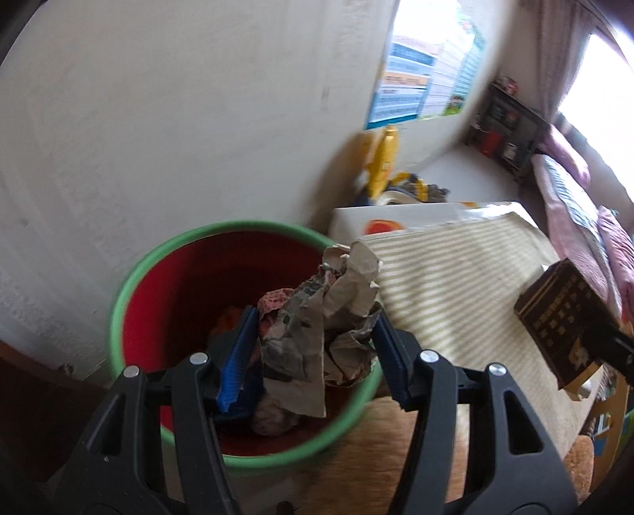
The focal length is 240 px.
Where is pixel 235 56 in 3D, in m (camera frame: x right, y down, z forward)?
(-0.116, -0.281, 0.260)

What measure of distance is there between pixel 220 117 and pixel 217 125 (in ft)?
0.046

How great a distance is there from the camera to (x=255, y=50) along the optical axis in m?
0.272

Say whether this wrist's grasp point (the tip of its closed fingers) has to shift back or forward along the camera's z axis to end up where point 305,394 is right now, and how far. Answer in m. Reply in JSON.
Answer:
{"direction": "back", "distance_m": 0.043}

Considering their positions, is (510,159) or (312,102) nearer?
(312,102)

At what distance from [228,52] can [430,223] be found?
0.398 metres

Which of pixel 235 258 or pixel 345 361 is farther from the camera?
pixel 235 258

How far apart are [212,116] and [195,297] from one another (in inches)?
10.59

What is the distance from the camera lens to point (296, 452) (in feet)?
0.410

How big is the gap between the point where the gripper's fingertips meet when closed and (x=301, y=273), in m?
0.151

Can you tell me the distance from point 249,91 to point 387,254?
12.92 inches

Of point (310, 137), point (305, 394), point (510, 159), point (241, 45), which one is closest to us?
point (305, 394)

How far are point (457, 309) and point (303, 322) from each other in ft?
0.816

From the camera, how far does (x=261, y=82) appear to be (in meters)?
0.327

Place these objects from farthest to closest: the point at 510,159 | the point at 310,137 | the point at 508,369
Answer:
the point at 510,159 → the point at 310,137 → the point at 508,369

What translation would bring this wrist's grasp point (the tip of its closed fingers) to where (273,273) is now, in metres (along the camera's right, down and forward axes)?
(-0.052, -0.004, 0.170)

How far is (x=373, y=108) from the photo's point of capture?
59.7cm

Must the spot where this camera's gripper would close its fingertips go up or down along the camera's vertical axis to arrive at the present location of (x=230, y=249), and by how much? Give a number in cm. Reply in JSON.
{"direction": "up", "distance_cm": 3.5}

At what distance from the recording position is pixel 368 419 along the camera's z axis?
144mm

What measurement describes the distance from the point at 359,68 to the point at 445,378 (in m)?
0.605

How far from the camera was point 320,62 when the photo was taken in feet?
1.210

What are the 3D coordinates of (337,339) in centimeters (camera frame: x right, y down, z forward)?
(0.9, 3.6, 9.4)

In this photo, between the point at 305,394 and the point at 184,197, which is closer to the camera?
the point at 305,394

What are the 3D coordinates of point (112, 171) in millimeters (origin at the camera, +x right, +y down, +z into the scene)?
(-284, -109, 240)

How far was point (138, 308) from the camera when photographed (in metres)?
0.192

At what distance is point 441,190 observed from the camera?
1.088 m

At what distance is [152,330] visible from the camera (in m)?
0.215
